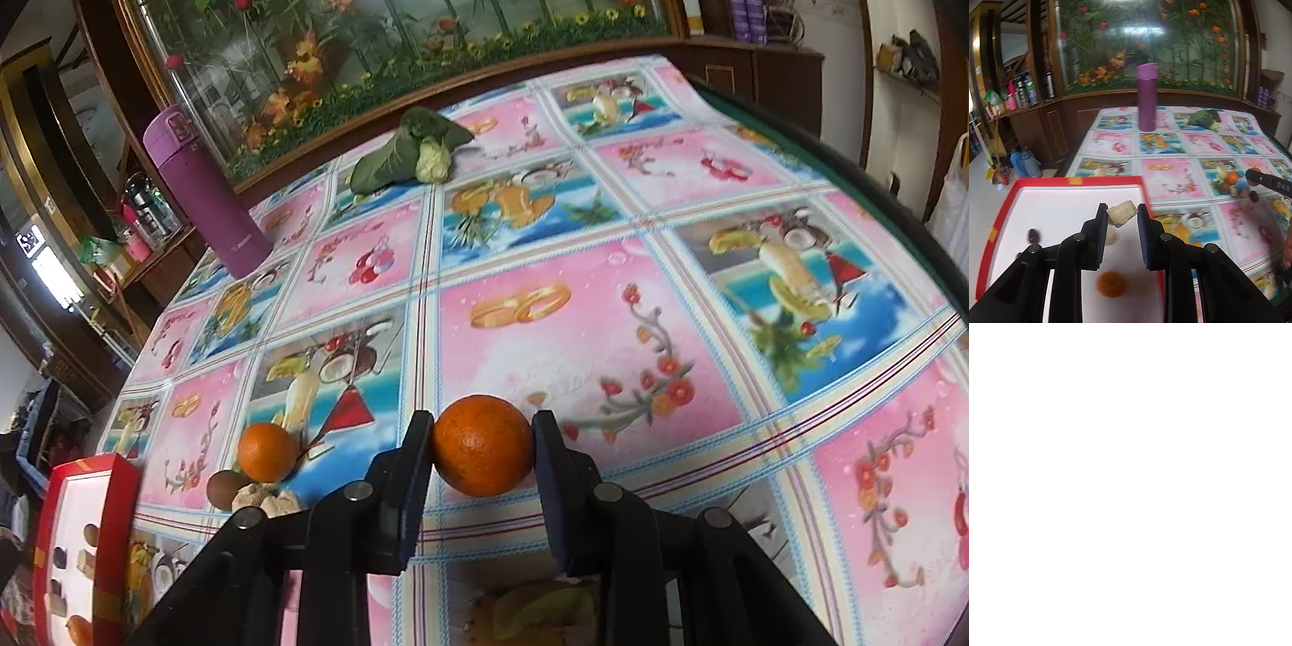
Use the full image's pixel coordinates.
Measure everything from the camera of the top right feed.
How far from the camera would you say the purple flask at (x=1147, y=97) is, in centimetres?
approx. 43.4 cm
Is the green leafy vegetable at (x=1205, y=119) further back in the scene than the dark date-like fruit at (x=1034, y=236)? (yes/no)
yes
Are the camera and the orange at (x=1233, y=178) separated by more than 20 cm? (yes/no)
yes
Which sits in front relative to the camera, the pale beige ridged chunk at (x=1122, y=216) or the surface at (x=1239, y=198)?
the pale beige ridged chunk at (x=1122, y=216)
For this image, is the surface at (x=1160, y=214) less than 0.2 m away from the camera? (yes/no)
no
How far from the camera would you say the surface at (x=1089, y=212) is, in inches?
approx. 9.4 in
